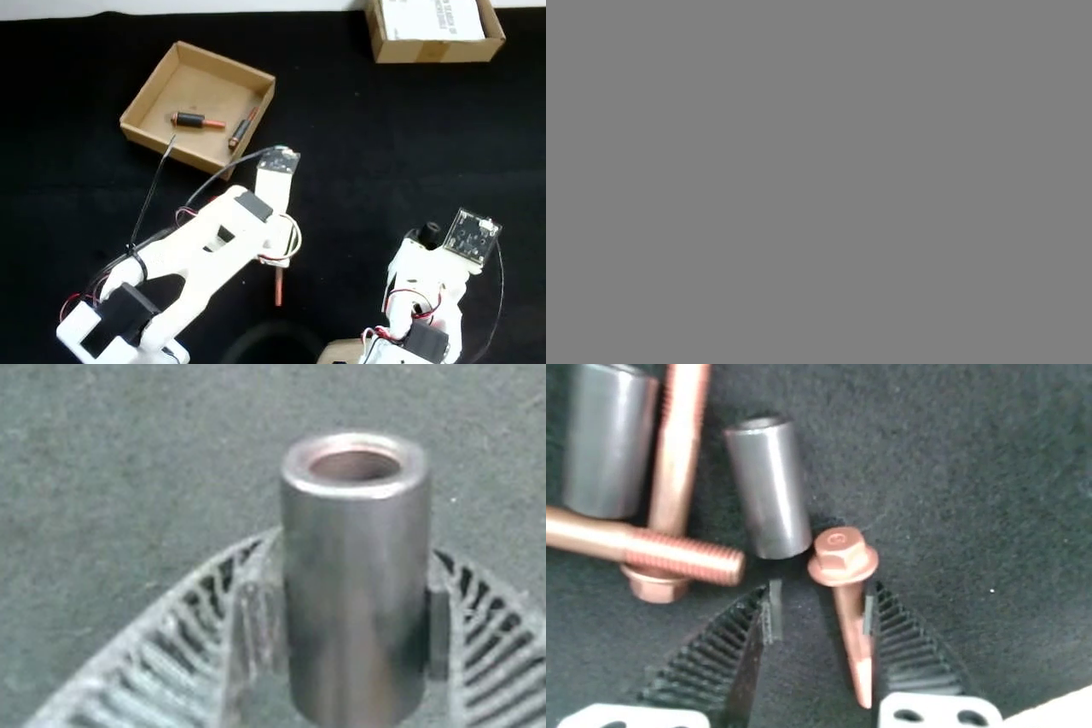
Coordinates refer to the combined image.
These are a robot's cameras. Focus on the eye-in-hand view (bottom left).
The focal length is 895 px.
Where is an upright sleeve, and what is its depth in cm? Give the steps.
Pixel: (354, 576)
Edge pixels: (285, 585), (428, 578)
Apparent size = √((428 - 285)² + (585 - 578)²) = 143 px
Physical size ≈ 1.8 cm
Depth = focal length · physical size / apparent size = 895 · 1.8 / 143 = 11.3 cm
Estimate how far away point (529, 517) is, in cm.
18.7
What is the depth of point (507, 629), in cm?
10.9
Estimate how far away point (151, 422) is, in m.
0.202
